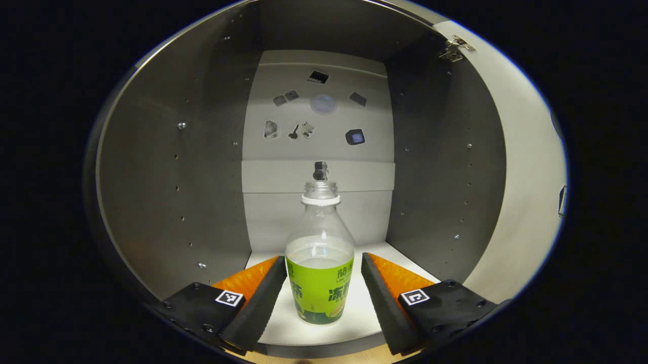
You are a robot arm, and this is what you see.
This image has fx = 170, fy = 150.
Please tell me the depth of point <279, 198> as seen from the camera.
340 mm
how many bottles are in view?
Just one
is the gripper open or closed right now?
Open, fingers apart
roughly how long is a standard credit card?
About 8.6 cm
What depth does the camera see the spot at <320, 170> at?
351 mm
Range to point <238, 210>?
285 mm
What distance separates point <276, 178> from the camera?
334 mm
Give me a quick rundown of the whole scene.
A wide-angle view into a box-like metal compartment with dark side walls and a pale back panel. A clear plastic bottle with a green label stands on a white surface, with a black and orange gripper finger on either side of it. Several small dark and grey shapes show on the back panel.
